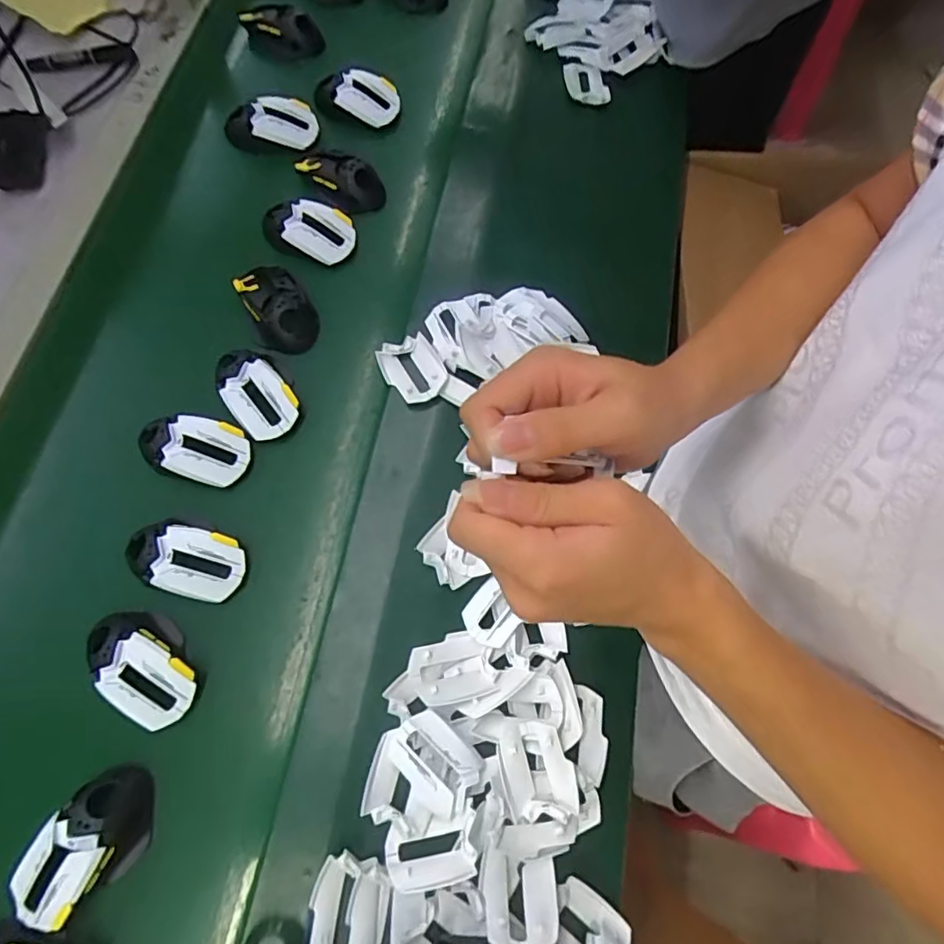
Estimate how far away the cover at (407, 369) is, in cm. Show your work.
Endpoints: (385, 342), (423, 403)
True span ≈ 8.0 cm
Span in the image = sqrt((423 - 385)^2 + (403 - 342)^2) = 72 px
Focal length ≈ 570 px
Depth = focal length * true span / span in the image = 570 * 8.0 / 72 = 63.3 cm
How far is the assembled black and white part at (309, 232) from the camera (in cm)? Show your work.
Endpoints: (264, 215), (356, 247)
True span ≈ 12.1 cm
Span in the image = sqrt((356 - 264)^2 + (247 - 215)^2) = 97 px
Depth = focal length * true span / span in the image = 570 * 12.1 / 97 = 71.1 cm
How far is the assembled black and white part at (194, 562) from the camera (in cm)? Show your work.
Endpoints: (128, 544), (246, 576)
True span ≈ 11.8 cm
Span in the image = sqrt((246 - 128)^2 + (576 - 544)^2) = 122 px
Depth = focal length * true span / span in the image = 570 * 11.8 / 122 = 55.1 cm
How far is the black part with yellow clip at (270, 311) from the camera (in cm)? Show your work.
Endpoints: (257, 267), (304, 353)
True span ≈ 11.4 cm
Span in the image = sqrt((304 - 257)^2 + (353 - 267)^2) = 98 px
Depth = focal length * true span / span in the image = 570 * 11.4 / 98 = 66.3 cm
